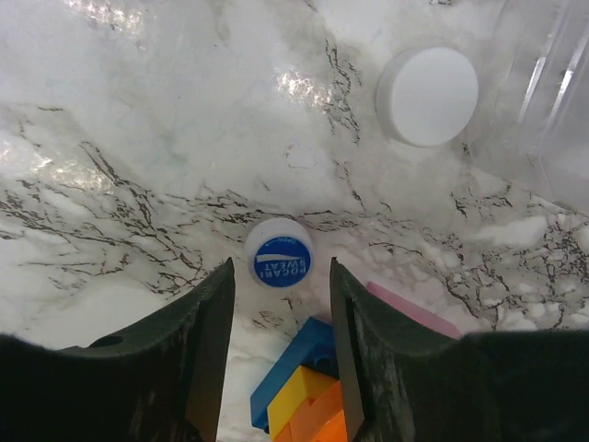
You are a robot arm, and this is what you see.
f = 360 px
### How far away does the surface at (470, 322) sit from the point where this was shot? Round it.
21 centimeters.

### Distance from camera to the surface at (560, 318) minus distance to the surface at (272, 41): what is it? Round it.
8 centimeters.

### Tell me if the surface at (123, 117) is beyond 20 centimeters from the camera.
No.

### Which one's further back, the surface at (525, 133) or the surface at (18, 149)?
The surface at (525, 133).

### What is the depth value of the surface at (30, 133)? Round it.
14 centimeters.

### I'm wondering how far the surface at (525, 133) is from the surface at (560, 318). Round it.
13 centimeters.

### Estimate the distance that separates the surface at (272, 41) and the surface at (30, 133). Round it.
10 centimeters.

